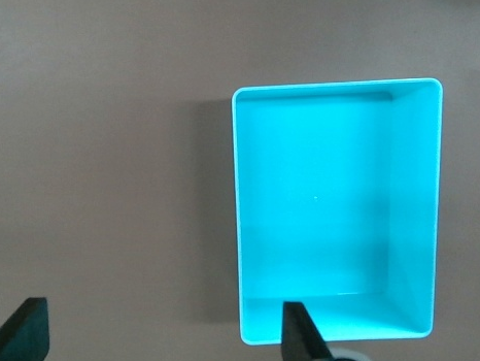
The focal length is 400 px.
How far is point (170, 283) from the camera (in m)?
0.603
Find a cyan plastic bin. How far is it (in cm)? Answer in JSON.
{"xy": [338, 160], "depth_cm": 57.1}
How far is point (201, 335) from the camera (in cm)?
61.4
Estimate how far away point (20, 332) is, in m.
0.125
